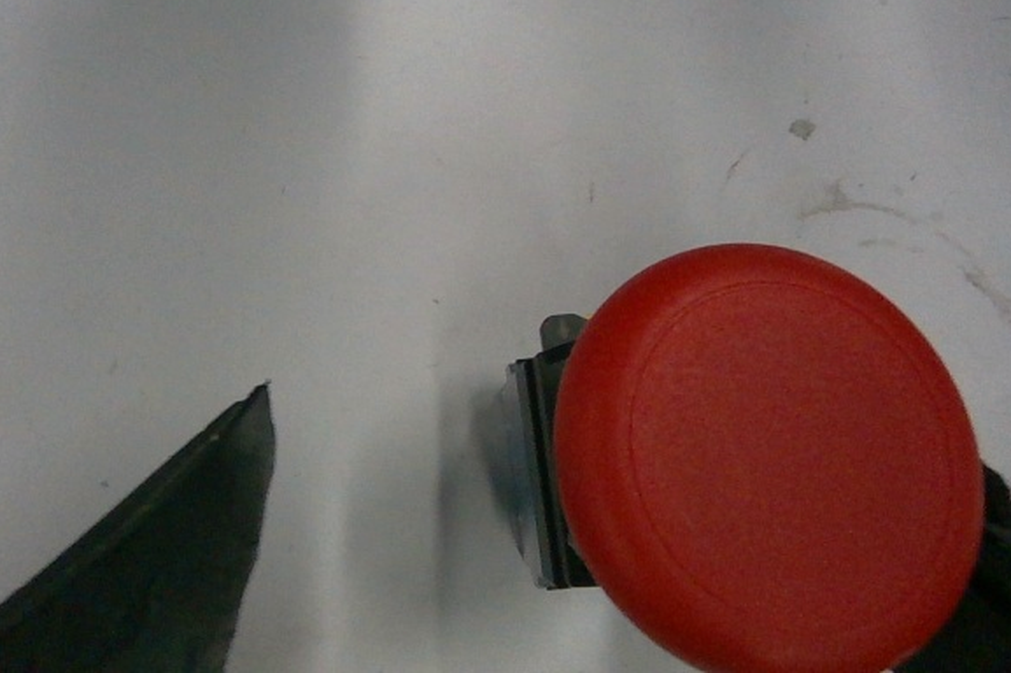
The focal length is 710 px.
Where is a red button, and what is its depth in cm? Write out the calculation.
Pixel: (768, 456)
Edge pixels: (554, 458), (978, 458)
Apparent size = 978 - 554 = 424 px
True size ≈ 3.8 cm
Distance = focal length * true size / apparent size = 710 * 3.8 / 424 = 6.4 cm
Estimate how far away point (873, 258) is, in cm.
13.9
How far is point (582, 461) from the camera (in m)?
0.06
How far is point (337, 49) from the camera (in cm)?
14.6
